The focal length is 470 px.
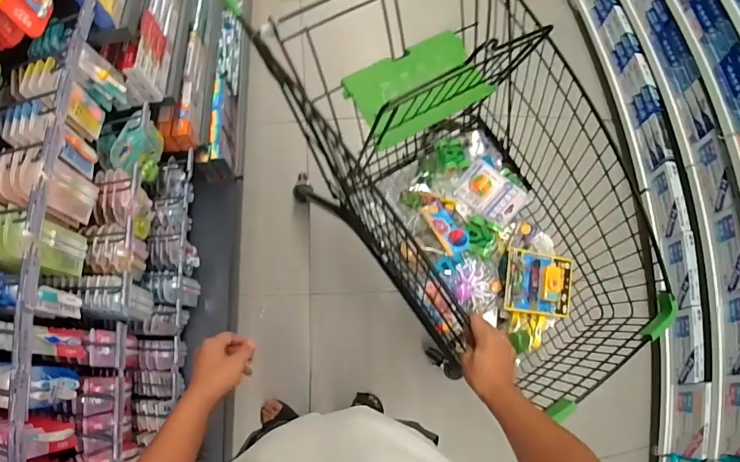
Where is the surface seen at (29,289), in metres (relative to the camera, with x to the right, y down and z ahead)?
(-0.404, 0.072, 0.445)

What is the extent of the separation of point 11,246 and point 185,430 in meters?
0.354

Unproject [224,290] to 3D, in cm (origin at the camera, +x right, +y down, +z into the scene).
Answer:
(-42.1, 17.5, 129.5)

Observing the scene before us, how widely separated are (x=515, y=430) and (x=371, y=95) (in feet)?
1.997

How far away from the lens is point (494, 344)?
23.79 inches

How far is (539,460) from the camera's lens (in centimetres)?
45.1

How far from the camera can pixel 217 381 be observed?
52.6 centimetres

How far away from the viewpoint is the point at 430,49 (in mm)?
866

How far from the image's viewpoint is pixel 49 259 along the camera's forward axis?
61.0cm

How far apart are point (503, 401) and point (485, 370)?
0.177 feet

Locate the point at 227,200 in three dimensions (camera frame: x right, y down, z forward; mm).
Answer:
(-432, -94, 1363)

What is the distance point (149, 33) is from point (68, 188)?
1.338ft

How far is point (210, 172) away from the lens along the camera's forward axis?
1351mm

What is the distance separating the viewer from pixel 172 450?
412 millimetres

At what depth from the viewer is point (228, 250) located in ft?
4.426

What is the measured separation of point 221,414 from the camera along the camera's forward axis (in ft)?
3.833
